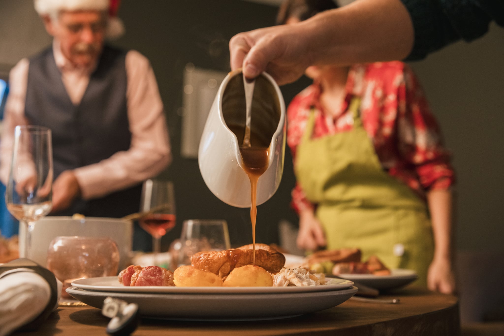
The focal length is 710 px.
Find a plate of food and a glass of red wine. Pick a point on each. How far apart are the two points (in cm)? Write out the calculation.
Plate of food: pixel (219, 288), depth ≈ 66.4 cm
Glass of red wine: pixel (158, 210), depth ≈ 140.2 cm
Gap across the image ≈ 15.8 cm
Depth gap = 140.2 − 66.4 = 73.8 cm
Total distance = √(gap across the image² + depth gap²) = √(15.8² + 73.8²) = 75.5 cm
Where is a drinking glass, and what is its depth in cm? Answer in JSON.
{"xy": [30, 178], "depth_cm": 98.6}
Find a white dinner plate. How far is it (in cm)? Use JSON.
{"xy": [222, 304], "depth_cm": 66.2}
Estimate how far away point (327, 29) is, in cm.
109.1
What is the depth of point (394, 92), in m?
1.741
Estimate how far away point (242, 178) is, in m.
0.887
